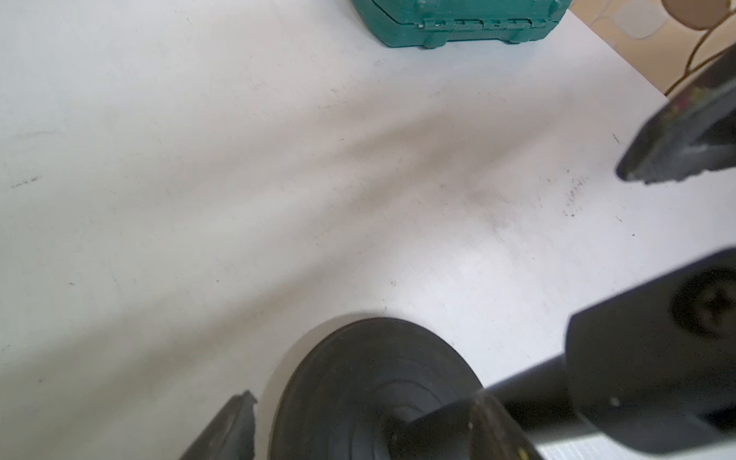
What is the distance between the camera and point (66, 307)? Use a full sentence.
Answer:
The estimated depth of point (66, 307) from the camera is 0.163 m.
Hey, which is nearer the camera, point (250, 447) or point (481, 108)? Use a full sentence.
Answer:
Of point (250, 447) and point (481, 108), the shallower in depth is point (250, 447).
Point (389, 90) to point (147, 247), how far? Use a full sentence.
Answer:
The real-world distance between point (389, 90) and point (147, 247) is approximately 0.213 m.
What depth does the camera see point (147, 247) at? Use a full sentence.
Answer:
In camera coordinates, point (147, 247) has a depth of 0.185 m.
